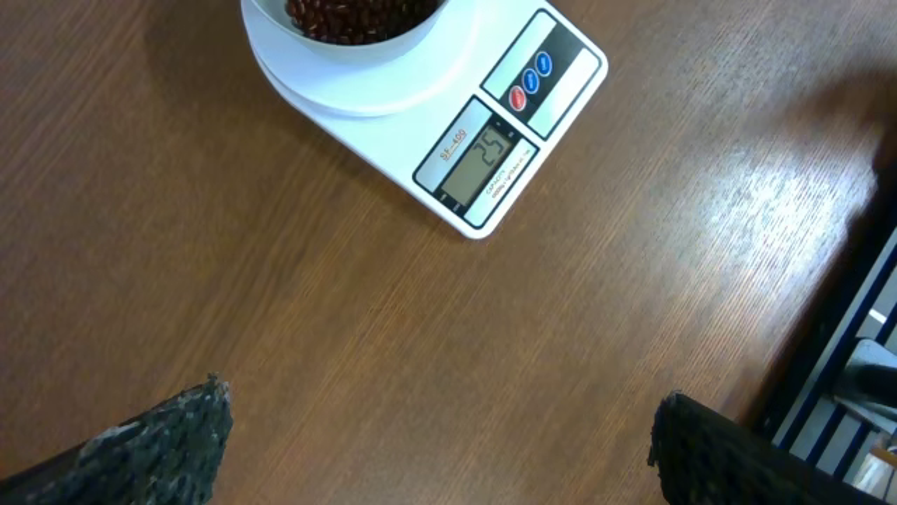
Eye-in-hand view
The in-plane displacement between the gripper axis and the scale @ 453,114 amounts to 0.1in right and 1.0in up.
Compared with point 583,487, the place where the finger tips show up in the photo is higher.
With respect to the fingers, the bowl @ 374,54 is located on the left.
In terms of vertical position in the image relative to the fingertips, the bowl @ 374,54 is further up.
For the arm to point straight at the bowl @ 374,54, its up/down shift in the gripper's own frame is 2.4in up.
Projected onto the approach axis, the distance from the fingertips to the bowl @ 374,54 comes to 7.5in.
